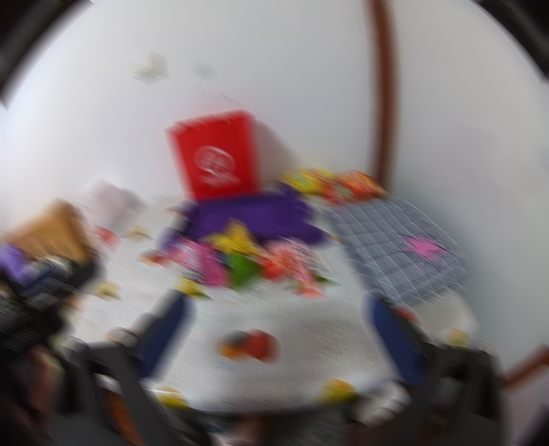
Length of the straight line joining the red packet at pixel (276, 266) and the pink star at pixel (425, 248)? Around 33 cm.
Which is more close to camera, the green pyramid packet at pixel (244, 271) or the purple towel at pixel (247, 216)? The green pyramid packet.
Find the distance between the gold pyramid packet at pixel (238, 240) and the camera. 41 cm or so.
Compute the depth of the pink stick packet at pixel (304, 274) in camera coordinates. Somewhere near 37 cm.
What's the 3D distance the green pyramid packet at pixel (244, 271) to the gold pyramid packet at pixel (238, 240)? About 6 cm, straight-line.
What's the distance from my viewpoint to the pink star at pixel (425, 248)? 39 cm.
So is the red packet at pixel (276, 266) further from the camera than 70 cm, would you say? No
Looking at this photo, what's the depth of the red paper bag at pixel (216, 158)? I'd estimate 57 cm.
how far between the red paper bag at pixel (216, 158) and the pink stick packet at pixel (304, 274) It comes to 43 cm.
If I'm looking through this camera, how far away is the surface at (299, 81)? Depth: 56 cm.
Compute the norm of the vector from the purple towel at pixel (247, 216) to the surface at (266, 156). I'd say 26 cm.
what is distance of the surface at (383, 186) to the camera 78 cm, roughly.
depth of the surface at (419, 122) About 48 cm from the camera.
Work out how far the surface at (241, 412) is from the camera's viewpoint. Close to 22 cm.
